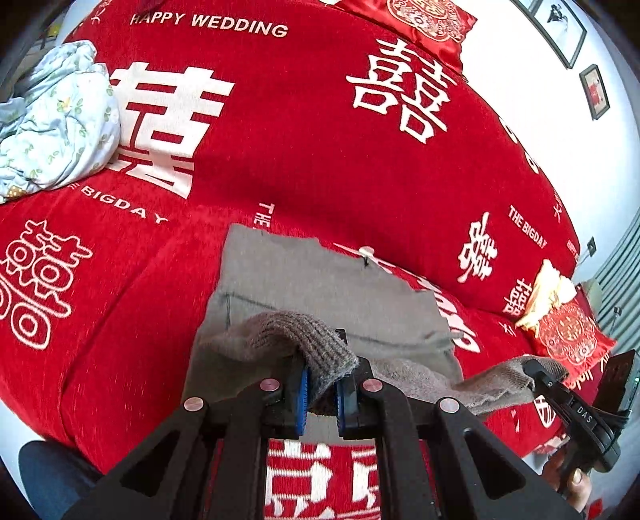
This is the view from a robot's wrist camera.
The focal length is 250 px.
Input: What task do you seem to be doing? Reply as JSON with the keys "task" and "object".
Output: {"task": "folding", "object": "grey garment"}
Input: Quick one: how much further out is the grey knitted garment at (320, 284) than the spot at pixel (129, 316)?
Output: 16.9 cm
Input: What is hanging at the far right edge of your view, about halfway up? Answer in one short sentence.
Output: It is a blue-green curtain.
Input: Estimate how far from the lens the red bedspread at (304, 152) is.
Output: 43.8 cm
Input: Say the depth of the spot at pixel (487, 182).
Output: 54.0 cm
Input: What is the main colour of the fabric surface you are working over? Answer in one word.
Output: Red
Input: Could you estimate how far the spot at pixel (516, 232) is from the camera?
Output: 63.1 cm
